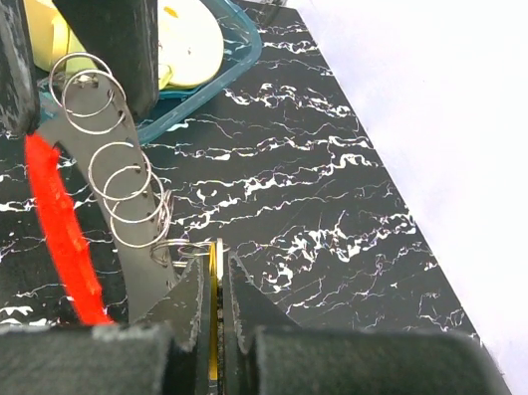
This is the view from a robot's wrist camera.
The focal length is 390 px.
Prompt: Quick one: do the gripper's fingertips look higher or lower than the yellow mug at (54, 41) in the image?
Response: In the image, the gripper's fingertips appear lower than the yellow mug at (54, 41).

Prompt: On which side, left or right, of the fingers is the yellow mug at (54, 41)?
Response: Left.

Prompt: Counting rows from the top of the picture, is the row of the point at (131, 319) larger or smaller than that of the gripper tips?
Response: The row number is larger for the point at (131, 319).

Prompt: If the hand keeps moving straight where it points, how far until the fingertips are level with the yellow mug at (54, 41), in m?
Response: 0.314 m more.

